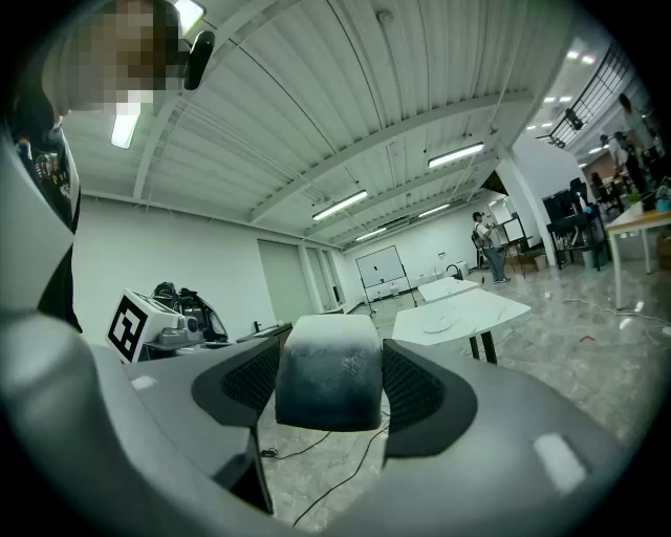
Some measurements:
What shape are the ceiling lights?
They are long, thin rectangles.
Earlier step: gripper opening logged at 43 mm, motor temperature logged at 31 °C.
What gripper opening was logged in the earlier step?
The gripper opening was logged at 43 mm.
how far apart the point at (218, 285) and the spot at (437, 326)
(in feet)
approx. 8.8 feet
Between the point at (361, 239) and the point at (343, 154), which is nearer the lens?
the point at (343, 154)
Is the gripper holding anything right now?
Nothing that can be seen
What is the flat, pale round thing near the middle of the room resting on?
A white table
